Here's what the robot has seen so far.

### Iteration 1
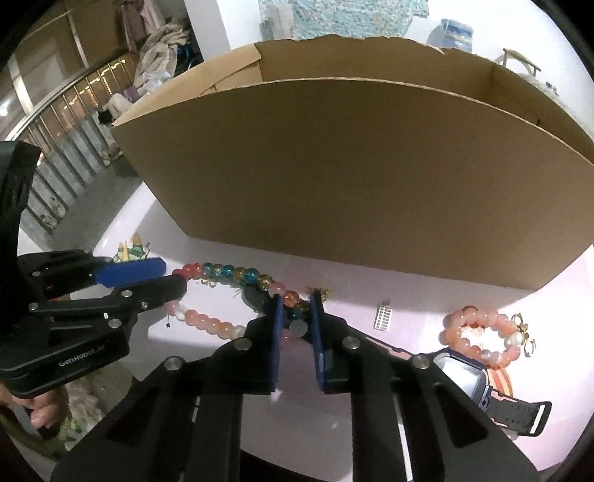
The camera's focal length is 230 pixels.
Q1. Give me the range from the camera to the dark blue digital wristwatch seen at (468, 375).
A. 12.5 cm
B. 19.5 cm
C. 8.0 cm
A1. C.


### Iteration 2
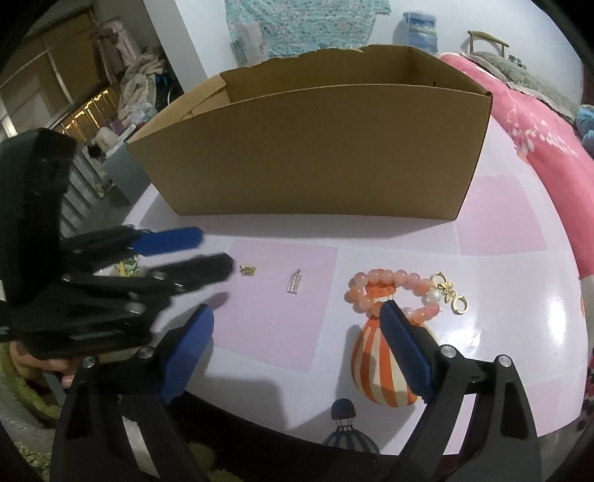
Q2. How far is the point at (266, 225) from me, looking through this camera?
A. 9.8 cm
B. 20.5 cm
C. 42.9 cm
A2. B.

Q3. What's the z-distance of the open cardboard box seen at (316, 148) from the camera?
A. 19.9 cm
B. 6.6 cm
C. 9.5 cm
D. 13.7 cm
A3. D.


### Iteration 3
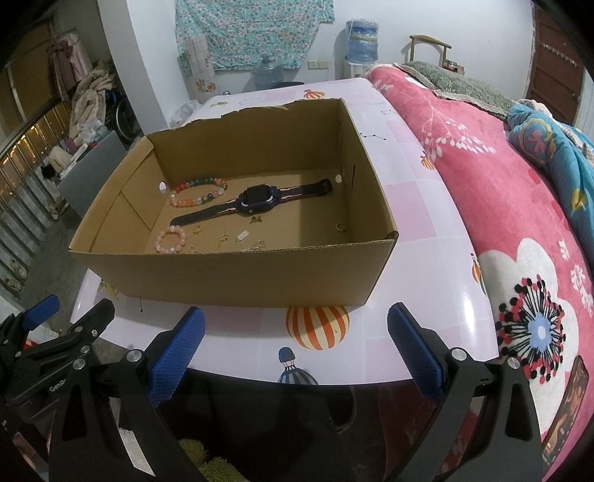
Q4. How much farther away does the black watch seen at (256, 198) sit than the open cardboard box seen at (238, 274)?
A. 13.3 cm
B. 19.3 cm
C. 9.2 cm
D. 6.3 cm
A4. A.

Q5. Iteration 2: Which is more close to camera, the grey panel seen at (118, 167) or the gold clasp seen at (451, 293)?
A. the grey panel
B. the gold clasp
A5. B.

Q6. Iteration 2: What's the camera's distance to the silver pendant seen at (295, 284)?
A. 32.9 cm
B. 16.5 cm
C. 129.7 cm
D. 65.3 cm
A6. B.

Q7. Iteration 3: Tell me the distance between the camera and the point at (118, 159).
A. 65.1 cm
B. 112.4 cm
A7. B.

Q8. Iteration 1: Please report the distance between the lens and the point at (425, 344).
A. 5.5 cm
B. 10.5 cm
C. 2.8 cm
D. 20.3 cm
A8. B.

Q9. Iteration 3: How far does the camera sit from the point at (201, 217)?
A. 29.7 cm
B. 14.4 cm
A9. A.

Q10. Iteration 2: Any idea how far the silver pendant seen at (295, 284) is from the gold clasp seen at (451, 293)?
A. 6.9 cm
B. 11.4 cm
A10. B.

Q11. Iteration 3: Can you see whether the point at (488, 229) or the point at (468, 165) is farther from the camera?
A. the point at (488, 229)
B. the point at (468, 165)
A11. B.

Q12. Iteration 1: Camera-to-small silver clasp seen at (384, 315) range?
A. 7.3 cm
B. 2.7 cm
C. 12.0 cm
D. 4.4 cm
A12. C.

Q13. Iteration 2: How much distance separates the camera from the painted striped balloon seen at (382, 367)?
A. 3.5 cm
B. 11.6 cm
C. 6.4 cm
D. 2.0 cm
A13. B.

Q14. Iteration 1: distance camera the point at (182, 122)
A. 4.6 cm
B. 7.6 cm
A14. B.

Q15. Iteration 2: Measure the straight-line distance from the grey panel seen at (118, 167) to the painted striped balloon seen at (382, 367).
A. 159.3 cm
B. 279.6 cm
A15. A.

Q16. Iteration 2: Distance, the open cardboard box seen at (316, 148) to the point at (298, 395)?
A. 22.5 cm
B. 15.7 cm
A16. B.

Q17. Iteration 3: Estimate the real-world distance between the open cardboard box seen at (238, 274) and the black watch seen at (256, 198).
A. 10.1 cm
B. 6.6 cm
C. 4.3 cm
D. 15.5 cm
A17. D.

